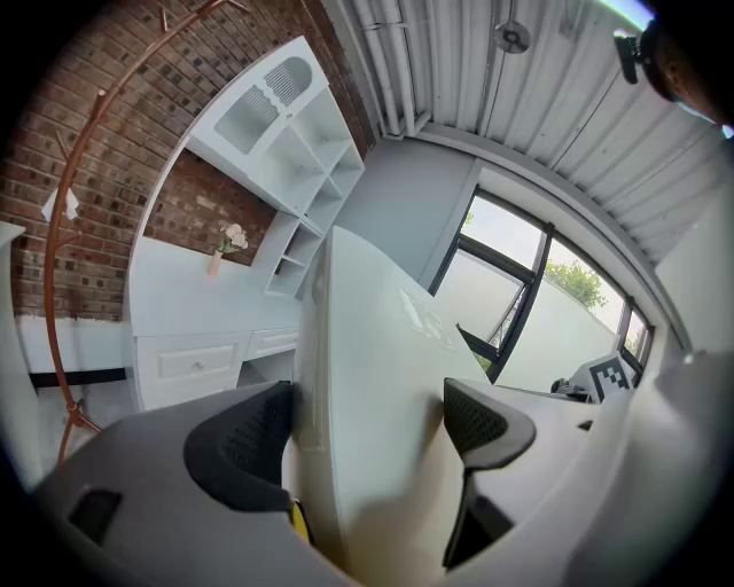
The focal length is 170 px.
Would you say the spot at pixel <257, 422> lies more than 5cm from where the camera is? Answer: yep
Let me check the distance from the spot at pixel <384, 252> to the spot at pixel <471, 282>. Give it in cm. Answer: roughly 95.4cm
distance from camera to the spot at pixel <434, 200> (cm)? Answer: roughly 134.5cm
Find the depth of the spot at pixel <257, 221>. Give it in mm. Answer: roughly 993mm
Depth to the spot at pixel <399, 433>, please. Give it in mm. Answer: roughly 80mm
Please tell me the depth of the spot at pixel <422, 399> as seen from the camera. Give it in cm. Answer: roughly 10.5cm
